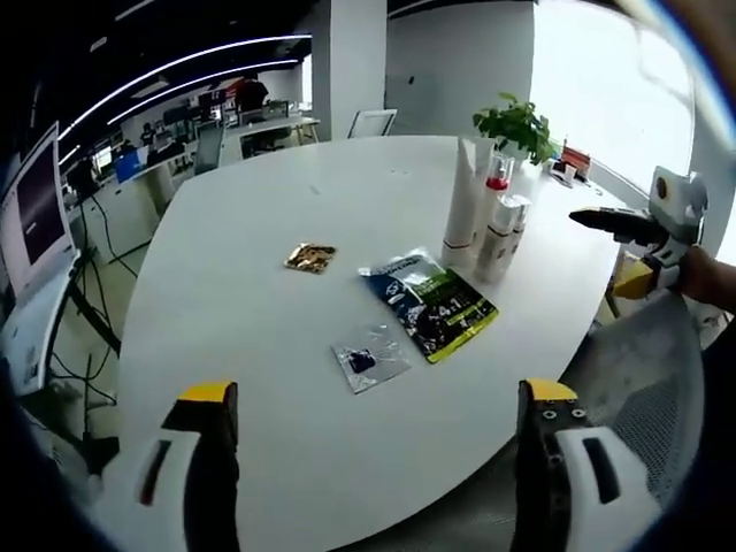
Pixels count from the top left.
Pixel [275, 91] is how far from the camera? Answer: About 455.8 centimeters.
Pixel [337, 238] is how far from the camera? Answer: About 39.9 centimeters.
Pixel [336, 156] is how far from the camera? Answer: About 79.2 centimeters.
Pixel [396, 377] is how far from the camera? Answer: About 22.5 centimeters.
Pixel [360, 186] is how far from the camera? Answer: About 57.1 centimeters.
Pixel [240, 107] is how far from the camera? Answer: About 291.2 centimeters.
